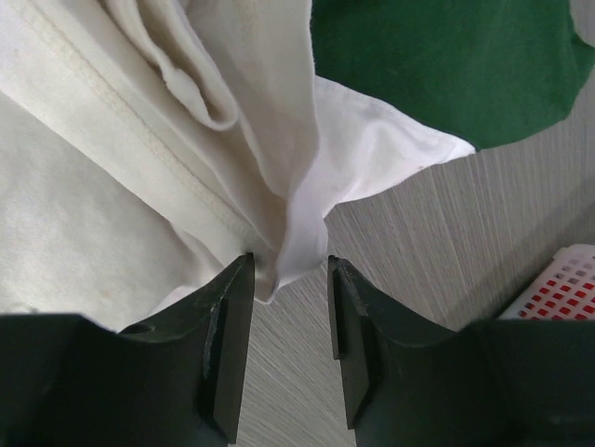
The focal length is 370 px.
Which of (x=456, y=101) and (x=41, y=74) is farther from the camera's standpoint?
(x=456, y=101)

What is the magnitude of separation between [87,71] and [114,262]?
0.073 metres

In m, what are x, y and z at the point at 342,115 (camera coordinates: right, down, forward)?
(0.020, -0.049, 0.165)

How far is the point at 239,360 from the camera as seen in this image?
0.114 meters

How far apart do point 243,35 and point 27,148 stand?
88mm

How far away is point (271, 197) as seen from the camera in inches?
6.24

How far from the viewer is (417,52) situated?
0.169m

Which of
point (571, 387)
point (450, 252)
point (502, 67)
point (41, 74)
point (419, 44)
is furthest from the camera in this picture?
point (450, 252)

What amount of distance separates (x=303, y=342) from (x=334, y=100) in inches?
6.60

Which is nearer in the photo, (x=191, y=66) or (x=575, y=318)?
(x=191, y=66)

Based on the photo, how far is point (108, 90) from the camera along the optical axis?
0.122 meters

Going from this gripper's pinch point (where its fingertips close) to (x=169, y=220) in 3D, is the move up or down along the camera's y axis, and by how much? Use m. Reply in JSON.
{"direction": "up", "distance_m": 0.019}

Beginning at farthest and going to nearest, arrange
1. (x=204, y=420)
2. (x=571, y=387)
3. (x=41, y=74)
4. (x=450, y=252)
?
(x=450, y=252) → (x=41, y=74) → (x=204, y=420) → (x=571, y=387)

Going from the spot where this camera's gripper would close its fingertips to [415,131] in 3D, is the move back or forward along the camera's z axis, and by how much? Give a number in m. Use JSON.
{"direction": "forward", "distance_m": 0.030}

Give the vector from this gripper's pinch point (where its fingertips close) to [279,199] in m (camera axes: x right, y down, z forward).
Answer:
(-0.006, -0.028, 0.011)

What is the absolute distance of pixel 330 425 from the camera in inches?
12.39

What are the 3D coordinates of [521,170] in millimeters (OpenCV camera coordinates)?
(179, -42, 291)

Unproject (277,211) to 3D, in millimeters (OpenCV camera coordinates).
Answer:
(-9, -5, 160)

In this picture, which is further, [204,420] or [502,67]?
[502,67]

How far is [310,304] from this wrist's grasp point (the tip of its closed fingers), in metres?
0.102

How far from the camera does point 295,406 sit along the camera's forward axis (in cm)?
28.2

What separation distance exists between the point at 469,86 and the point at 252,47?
0.388ft

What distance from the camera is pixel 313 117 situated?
0.155 metres

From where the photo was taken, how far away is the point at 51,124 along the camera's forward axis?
12.4 cm

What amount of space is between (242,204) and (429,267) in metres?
0.192

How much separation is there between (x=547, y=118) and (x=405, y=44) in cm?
14.4

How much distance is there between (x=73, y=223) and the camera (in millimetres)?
140
